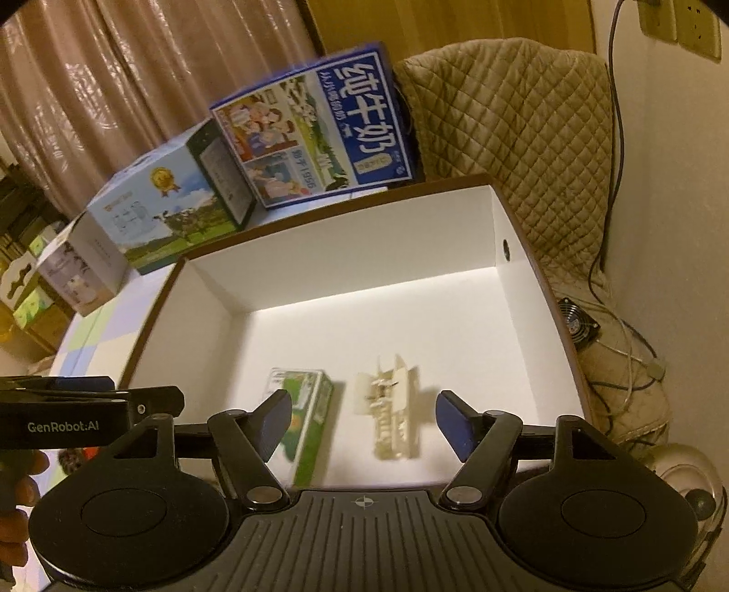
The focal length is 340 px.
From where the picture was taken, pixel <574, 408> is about 14.9 centimeters away.
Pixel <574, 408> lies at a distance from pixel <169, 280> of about 37.6 centimeters.
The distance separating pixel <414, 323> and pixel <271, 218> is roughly 36.0 centimeters.
